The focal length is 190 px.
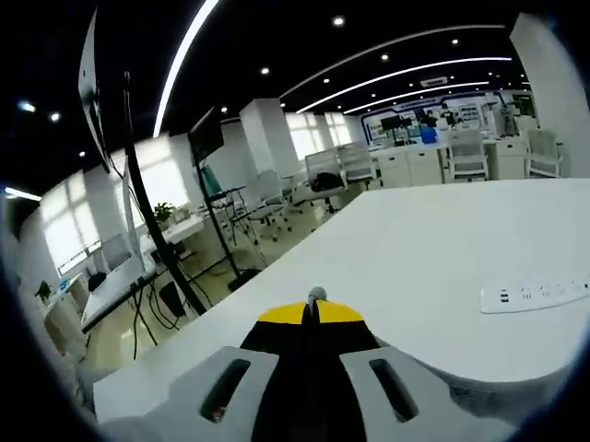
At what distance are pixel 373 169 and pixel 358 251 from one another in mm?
2250

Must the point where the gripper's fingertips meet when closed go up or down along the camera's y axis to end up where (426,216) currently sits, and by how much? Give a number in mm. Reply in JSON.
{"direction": "up", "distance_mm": 50}

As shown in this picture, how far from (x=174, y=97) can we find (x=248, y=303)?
3.886 meters

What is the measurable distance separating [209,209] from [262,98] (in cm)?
346.8

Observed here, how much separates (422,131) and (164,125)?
16.813 feet

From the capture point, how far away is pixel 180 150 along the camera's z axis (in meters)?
3.690

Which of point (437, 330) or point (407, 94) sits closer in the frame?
point (437, 330)

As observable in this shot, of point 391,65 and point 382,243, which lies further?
point 391,65

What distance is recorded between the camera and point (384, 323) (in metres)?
0.216

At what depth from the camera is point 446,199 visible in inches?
19.65

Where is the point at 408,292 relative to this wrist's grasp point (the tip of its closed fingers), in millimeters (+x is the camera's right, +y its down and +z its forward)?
(149, 63, 124)

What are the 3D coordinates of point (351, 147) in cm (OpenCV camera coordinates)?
(64.3, -91.3, 249.2)

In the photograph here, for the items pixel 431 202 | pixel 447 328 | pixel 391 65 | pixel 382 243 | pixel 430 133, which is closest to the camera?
pixel 447 328

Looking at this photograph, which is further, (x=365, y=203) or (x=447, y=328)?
(x=365, y=203)

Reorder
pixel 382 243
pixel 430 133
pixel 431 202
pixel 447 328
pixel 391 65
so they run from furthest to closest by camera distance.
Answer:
pixel 391 65
pixel 430 133
pixel 431 202
pixel 382 243
pixel 447 328

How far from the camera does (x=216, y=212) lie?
1.854 metres

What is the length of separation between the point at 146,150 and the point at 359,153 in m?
4.335

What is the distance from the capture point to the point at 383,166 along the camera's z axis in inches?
92.65

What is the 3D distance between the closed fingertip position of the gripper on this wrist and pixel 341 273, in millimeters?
252

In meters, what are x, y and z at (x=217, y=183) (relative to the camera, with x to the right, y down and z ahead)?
(-0.696, -0.250, 1.441)

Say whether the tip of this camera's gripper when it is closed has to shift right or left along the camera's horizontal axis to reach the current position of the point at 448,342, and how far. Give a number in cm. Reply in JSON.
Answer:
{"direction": "right", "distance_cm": 15.7}

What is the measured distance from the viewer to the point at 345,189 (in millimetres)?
2290

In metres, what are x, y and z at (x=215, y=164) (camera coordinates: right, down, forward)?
(-2.084, -1.188, 4.141)

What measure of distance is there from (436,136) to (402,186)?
3.566 feet

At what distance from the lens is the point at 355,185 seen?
294.3 cm

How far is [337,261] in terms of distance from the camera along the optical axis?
0.405 meters

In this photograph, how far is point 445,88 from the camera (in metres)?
3.913
